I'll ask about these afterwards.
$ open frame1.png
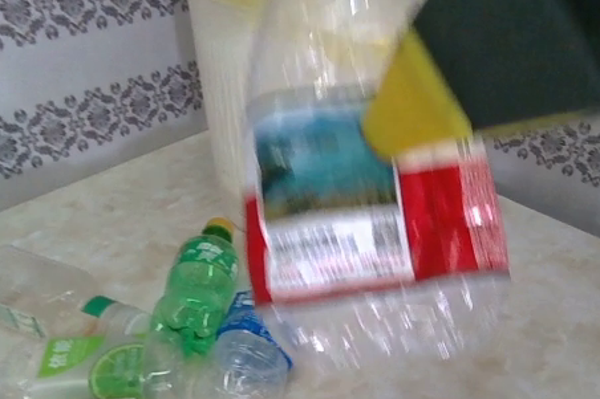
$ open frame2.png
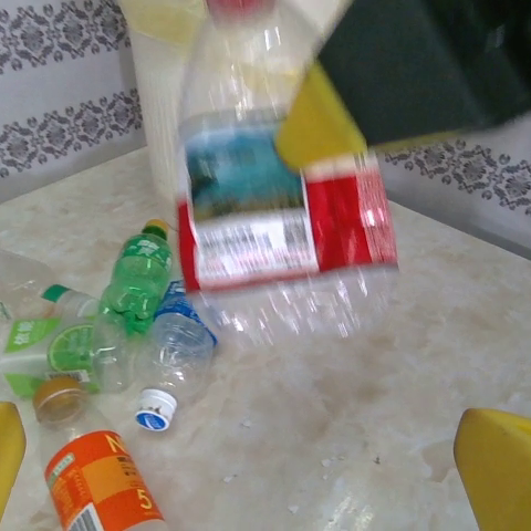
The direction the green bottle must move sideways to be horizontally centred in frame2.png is right.
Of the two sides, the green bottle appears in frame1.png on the left.
